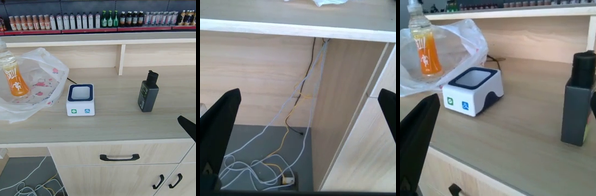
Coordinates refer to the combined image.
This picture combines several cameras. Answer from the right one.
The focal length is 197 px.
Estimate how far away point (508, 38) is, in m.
0.762
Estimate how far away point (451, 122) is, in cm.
42.2
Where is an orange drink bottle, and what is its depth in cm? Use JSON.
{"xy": [423, 44], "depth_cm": 61.2}
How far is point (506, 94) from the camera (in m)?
0.509
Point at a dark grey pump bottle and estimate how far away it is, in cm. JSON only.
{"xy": [579, 98], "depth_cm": 26.9}
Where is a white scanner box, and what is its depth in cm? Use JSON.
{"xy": [473, 91], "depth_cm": 39.5}
